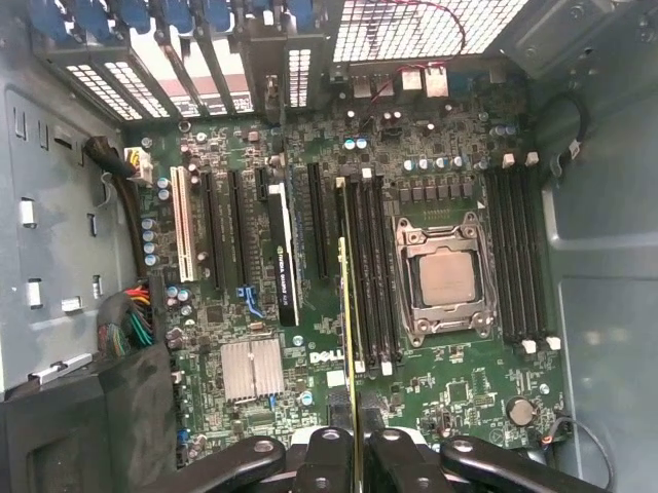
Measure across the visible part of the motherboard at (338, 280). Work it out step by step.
Actual size ≈ 29.7 cm
Edge pixels: (167, 302), (540, 255)
Apparent size = √((540 − 167)² + (302 − 255)²) = 376 px
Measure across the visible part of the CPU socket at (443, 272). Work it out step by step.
Actual size ≈ 8.3 cm
Edge pixels: (438, 227), (451, 330)
Apparent size = √((451 − 438)² + (330 − 227)²) = 104 px
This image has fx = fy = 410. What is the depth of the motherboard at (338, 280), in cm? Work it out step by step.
Distance from the camera = focal length × actual size ÷ apparent size = 410 × 29.7 ÷ 376 = 32.4 cm
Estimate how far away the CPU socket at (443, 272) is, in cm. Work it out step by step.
Distance from the camera = focal length × actual size ÷ apparent size = 410 × 8.3 ÷ 104 = 32.7 cm
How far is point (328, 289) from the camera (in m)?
0.321
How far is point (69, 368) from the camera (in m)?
0.203
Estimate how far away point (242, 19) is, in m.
0.209
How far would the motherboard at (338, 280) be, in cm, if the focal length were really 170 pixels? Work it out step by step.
Distance from the camera = focal length × actual size ÷ apparent size = 170 × 29.7 ÷ 376 = 13.4 cm
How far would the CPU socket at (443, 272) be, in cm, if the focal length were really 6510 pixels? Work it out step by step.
Distance from the camera = focal length × actual size ÷ apparent size = 6510 × 8.3 ÷ 104 = 519.5 cm
